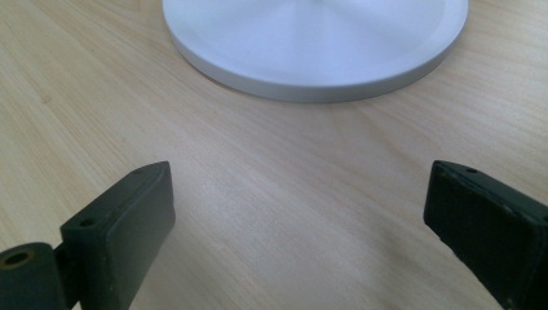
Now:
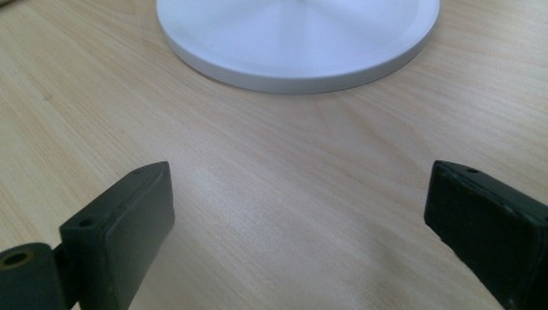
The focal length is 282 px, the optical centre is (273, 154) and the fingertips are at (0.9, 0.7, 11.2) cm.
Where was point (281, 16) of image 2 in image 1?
[295, 17]
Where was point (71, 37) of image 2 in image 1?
[72, 34]
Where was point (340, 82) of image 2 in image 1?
[358, 91]
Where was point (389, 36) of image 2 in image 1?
[413, 43]
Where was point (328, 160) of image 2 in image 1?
[344, 178]
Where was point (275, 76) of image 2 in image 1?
[289, 84]
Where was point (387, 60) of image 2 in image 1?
[409, 68]
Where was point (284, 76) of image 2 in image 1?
[298, 84]
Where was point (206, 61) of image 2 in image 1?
[213, 64]
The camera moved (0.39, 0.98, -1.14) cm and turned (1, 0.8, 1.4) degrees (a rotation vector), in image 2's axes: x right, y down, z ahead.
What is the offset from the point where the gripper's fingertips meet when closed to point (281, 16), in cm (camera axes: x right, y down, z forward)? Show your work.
In image 1: (295, 17)
Lens distortion: small
With the camera's turn undone = (295, 17) rotated by (-1, -0.8, -1.4) degrees = (288, 23)
Disparity in x = 288 - 281 = 7 px, too small to triangulate
Depth by eye: about 19.3 cm
Right of the camera: about 0.5 cm
Down from the camera: about -9.6 cm
From the fingertips = (right, down, depth) - fingertips = (0.5, -9.6, 19.3) - (0.9, 0.7, 11.2) = (-0.4, -10.3, 8.1) cm
Between the fingers? no
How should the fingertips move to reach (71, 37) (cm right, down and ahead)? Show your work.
In image 1: (72, 34)
Lens distortion: small
With the camera's turn undone = (72, 34) rotated by (-1, -0.8, -1.4) degrees = (65, 44)
Disparity in y = 44 - 37 = 7 px, too small to triangulate
Depth by eye: about 20.4 cm
Right of the camera: about -14.8 cm
Down from the camera: about -8.6 cm
From the fingertips = (right, down, depth) - fingertips = (-14.8, -8.6, 20.4) - (0.9, 0.7, 11.2) = (-15.7, -9.3, 9.2) cm
Between the fingers? no
